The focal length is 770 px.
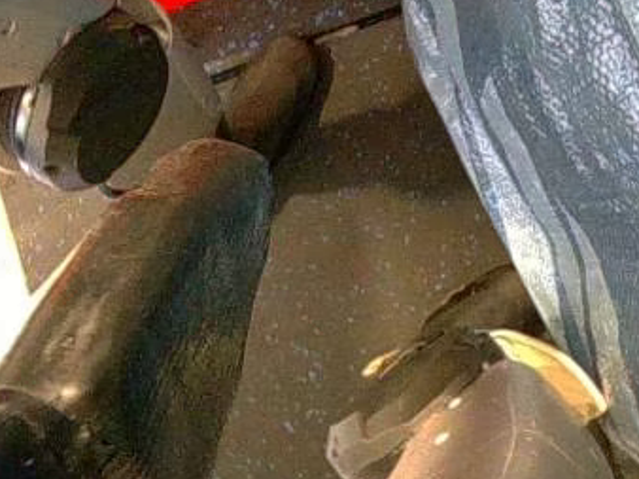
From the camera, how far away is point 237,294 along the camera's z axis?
0.084 m

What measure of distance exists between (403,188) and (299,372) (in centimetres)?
20.2

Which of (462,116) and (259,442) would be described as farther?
(259,442)

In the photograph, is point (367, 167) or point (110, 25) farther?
point (367, 167)

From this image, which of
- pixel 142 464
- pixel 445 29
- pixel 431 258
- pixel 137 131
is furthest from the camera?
pixel 431 258

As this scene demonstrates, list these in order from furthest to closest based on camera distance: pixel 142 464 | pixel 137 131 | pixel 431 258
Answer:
pixel 431 258, pixel 137 131, pixel 142 464

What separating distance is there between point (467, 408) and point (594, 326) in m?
0.060

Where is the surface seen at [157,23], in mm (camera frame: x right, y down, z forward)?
(-80, -108, 388)

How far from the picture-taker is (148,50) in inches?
14.80

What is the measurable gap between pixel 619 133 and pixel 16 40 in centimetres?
23.3

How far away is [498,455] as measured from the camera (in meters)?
0.245

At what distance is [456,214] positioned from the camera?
2.251 feet

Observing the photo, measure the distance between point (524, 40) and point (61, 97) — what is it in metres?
0.204

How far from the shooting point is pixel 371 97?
71.3cm

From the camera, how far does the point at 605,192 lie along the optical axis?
0.735 ft

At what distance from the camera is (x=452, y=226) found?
2.256 feet

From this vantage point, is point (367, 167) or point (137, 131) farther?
point (367, 167)

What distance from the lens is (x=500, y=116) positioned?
29.1 cm

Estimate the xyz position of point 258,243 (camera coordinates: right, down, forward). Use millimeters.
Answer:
(-7, 0, 91)

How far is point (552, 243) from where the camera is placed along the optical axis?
317mm

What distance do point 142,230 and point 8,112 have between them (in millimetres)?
298

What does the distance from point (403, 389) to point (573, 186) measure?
130 mm

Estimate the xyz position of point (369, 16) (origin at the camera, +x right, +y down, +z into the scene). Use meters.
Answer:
(0.047, -0.212, 0.714)
